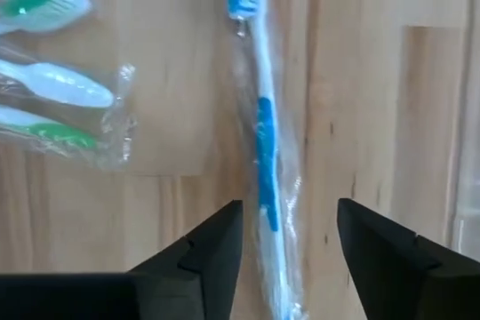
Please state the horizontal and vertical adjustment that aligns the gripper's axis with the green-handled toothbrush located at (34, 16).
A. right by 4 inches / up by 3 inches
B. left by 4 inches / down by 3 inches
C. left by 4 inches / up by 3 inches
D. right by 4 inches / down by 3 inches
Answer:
C.
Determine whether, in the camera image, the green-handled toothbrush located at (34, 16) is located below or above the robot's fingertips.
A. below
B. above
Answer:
B.
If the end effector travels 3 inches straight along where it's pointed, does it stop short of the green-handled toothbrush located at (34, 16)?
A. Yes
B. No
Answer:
B.
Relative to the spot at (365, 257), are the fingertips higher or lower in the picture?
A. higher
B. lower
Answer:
A.
